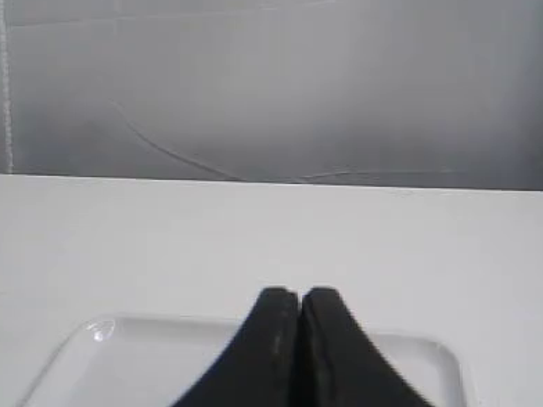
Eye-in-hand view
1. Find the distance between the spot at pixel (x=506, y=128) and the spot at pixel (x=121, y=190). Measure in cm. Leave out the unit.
43.7
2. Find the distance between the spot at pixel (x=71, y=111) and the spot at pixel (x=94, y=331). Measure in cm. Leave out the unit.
39.8
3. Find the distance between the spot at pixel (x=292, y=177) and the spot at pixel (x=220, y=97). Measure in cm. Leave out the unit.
12.9
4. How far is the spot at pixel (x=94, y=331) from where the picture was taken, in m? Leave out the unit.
0.480
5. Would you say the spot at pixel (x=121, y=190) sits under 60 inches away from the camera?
Yes.
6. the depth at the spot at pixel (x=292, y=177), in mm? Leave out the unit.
822
